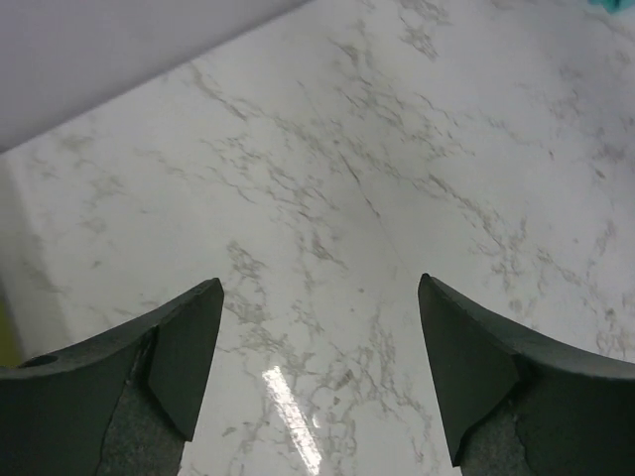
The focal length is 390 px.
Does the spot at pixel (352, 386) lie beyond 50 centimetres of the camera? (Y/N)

N

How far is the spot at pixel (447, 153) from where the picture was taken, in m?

Close to 0.431 metres.

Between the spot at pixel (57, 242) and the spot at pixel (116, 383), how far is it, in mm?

approx 436 millimetres

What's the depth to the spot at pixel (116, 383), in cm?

Depth: 7.5 centimetres.

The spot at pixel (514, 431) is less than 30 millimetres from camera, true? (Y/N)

N

